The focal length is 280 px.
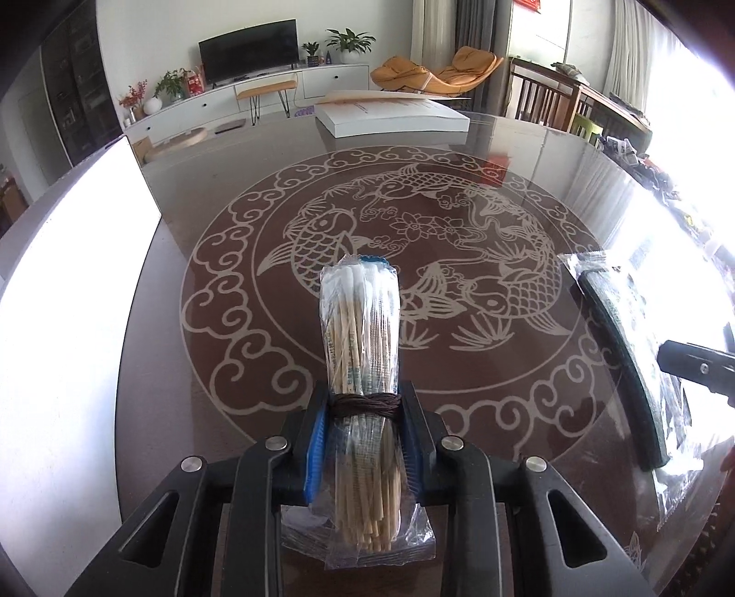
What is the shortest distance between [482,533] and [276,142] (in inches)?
15.82

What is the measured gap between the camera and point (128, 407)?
0.395 feet

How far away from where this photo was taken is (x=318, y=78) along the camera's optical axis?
179.0 cm

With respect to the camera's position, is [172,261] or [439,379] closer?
[439,379]

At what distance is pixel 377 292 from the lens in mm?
119

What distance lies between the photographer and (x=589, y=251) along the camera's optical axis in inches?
7.38

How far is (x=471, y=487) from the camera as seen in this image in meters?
0.056

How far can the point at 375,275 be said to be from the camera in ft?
0.403

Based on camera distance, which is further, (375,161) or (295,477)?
(375,161)

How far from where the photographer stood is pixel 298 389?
13.2 cm

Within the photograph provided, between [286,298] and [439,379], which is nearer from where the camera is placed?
[439,379]

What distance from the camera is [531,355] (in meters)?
0.138

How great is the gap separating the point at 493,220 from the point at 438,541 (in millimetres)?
224

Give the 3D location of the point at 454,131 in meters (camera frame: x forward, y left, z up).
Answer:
(0.327, -0.135, 0.270)

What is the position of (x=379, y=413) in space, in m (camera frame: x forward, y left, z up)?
(0.097, -0.007, -0.034)

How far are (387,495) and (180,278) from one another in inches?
7.48

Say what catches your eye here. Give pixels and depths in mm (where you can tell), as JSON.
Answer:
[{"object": "brown cord", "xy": [362, 406]}, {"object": "table", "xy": [229, 152], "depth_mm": 302}, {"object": "koi medallion", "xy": [413, 256], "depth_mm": 179}]

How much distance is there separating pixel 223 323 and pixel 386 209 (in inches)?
5.74
